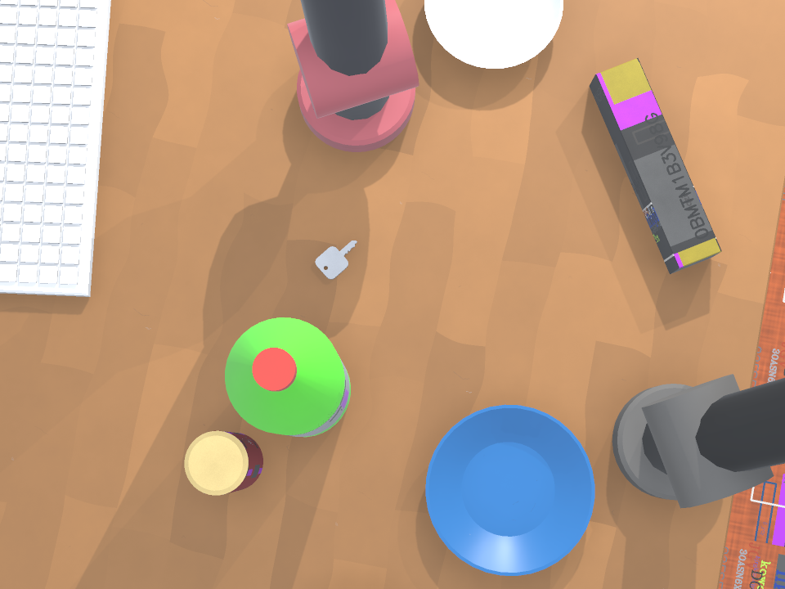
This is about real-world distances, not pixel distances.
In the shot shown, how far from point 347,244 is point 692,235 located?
318 millimetres

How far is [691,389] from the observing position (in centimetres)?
104.6

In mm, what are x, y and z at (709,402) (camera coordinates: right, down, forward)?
(249, 85, 1018)

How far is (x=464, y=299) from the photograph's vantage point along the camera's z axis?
1.216 metres

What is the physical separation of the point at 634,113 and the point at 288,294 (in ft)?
1.194

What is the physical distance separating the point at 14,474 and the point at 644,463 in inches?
22.75

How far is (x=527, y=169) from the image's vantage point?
1.231 metres

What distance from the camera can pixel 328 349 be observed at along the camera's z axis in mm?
969

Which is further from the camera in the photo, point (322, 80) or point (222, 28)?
point (222, 28)

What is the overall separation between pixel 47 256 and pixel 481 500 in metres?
0.462

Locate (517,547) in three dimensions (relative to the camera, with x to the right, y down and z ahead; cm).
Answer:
(11.4, 23.1, 118.0)

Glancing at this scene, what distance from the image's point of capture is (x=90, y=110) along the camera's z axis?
1223 mm

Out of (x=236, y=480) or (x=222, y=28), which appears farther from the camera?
(x=222, y=28)

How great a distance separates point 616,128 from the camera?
3.949 feet

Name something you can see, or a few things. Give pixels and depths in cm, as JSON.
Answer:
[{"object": "bottle", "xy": [287, 379], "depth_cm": 89.6}, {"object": "plate", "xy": [509, 490], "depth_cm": 119.1}]

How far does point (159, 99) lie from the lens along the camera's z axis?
1.239 m

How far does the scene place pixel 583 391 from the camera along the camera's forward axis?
120.6 cm
